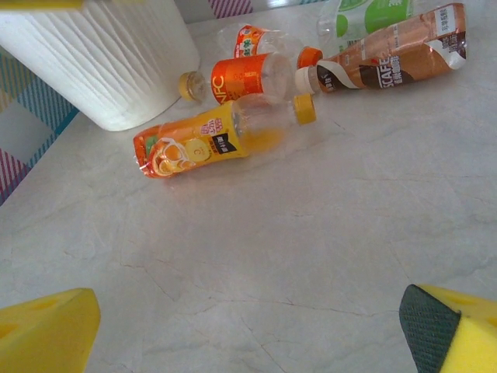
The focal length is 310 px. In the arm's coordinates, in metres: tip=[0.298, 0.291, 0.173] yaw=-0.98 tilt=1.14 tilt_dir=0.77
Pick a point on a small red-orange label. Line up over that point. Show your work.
Small red-orange label: pixel (252, 37)
Where the gripper would land: (332, 367)
Error right in the image ≈ -0.027 m
Error up in the image ≈ 0.360 m
Image right, in the arm's axes = (cos(yaw), sin(yaw)) = (cos(-0.98), sin(-0.98)) = (0.557, -0.830)
Image up, in the arm's axes = (-sin(yaw), cos(yaw)) = (0.830, 0.557)
Move = error right × image right + error up × image up = -0.027 × (0.557, -0.830) + 0.360 × (0.830, 0.557) = (0.284, 0.223) m
Goal = tip + move = (0.298, 0.291) + (0.284, 0.223) = (0.582, 0.514) m
Length of the move = √(0.284² + 0.223²) = 0.361 m
Lined up before moving (within 0.02 m)? 0.361 ≥ 0.02, so no
